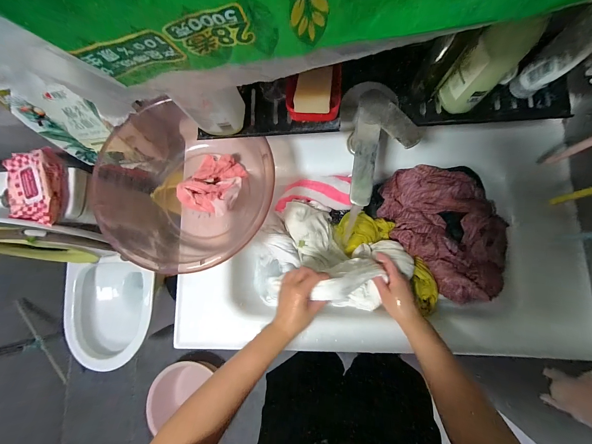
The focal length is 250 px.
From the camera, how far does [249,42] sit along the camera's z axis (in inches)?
6.69

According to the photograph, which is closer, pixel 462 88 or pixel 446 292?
pixel 462 88

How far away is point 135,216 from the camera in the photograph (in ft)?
1.635

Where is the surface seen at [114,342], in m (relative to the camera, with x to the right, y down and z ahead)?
(-0.802, 0.536, 1.121)

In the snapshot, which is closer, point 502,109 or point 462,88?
point 462,88

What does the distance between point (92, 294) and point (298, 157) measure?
3.626 feet

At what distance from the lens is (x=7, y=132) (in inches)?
32.01

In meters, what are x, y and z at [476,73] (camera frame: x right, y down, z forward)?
(0.230, -0.189, 0.323)

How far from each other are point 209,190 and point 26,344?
1332 mm

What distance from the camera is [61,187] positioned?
0.661 m

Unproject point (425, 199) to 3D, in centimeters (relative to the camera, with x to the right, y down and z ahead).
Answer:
(26.9, -4.7, 52.6)

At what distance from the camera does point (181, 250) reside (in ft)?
1.848

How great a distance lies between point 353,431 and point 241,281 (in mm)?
453

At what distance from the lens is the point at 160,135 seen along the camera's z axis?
21.97 inches

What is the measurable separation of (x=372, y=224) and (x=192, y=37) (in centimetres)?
49.9

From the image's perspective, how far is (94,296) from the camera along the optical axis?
1.086 metres

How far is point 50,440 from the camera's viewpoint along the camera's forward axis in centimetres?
114.2

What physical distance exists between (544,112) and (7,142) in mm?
1392

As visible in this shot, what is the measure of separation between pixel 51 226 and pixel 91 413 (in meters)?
1.143

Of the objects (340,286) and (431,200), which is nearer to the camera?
(340,286)

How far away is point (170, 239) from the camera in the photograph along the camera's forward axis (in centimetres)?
56.1

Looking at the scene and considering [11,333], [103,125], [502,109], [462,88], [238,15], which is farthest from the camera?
[11,333]

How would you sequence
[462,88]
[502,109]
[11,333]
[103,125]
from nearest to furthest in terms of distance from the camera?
[462,88]
[502,109]
[103,125]
[11,333]
